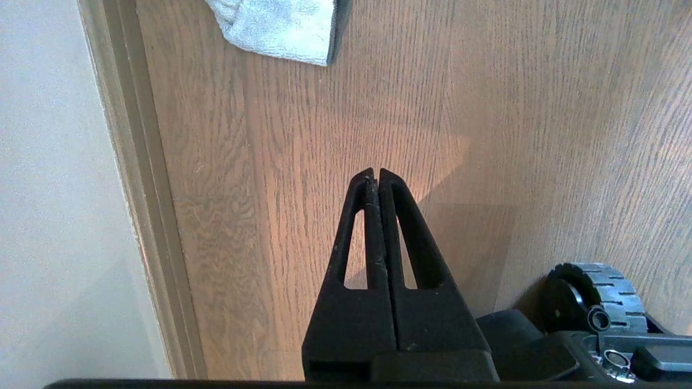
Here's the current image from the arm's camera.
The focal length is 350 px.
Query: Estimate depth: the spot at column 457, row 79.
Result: 0.433 m.
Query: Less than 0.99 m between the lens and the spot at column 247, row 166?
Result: Yes.
